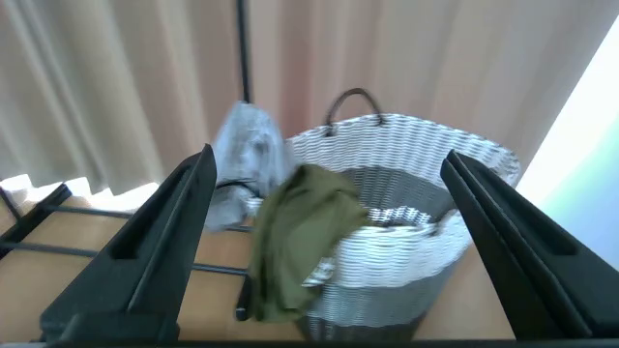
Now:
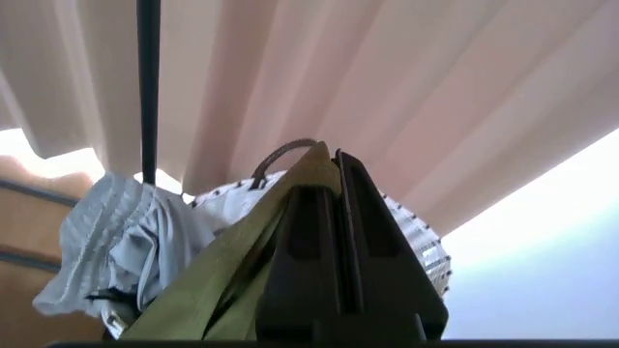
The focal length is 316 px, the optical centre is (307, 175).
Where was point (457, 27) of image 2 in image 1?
out of view
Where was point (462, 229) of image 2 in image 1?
[535, 164]
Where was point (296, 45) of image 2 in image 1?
[329, 44]
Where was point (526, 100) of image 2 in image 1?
[527, 13]
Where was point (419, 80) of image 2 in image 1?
[432, 39]
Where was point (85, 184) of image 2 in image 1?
hidden
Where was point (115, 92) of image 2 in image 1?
[212, 126]
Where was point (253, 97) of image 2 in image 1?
[309, 97]
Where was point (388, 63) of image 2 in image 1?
[402, 33]
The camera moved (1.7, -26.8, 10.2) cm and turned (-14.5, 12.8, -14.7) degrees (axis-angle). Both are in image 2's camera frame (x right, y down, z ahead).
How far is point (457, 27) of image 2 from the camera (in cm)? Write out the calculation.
Match in image 1: out of view, so can't triangulate
Estimated depth: about 54.2 cm
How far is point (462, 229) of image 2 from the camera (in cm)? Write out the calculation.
Match in image 1: (535, 164)
Lens distortion: small
Corrected for the turn = (535, 164) rotated by (14.5, -12.8, 14.7) degrees = (450, 133)
Parallax in y = 133 - 229 = -96 px
Pixels from centre = 133 - 175 = -42 px
Depth = (focal length * move down - pixels from centre * move ahead) / parallax = (316 * (-26.8) - (-42) * 10.2) / (-96) = (-8468.8 - (-428.4)) / (-96) = -8040.4 / (-96) = 83.8 cm
